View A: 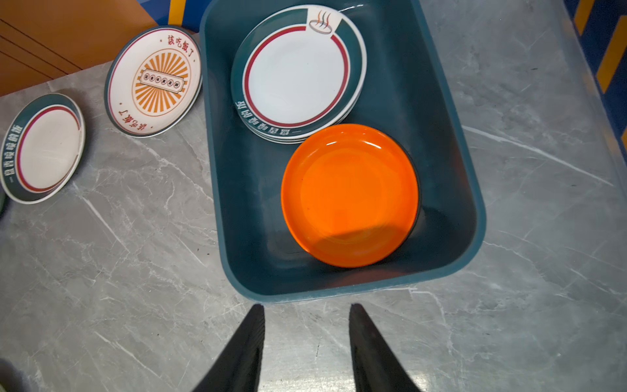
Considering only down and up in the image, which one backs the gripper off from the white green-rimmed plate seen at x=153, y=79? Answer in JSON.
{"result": "down"}
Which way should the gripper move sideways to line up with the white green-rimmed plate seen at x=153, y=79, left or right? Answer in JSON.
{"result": "left"}
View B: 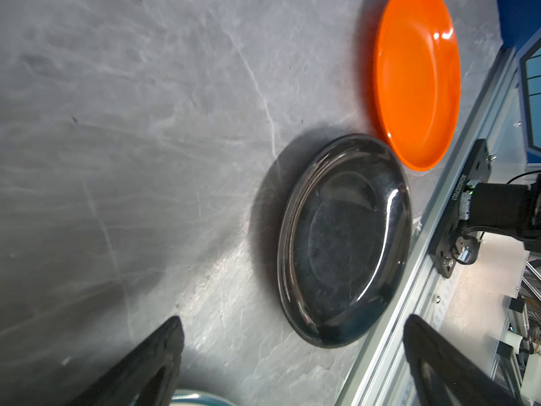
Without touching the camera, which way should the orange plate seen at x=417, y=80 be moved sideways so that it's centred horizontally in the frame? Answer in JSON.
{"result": "left"}
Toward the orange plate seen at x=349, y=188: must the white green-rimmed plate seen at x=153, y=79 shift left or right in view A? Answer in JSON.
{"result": "right"}
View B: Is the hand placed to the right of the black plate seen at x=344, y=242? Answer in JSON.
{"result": false}
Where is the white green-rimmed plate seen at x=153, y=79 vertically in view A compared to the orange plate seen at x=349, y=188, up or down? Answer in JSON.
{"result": "up"}
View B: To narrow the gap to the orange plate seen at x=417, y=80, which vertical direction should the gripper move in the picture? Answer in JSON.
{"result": "up"}
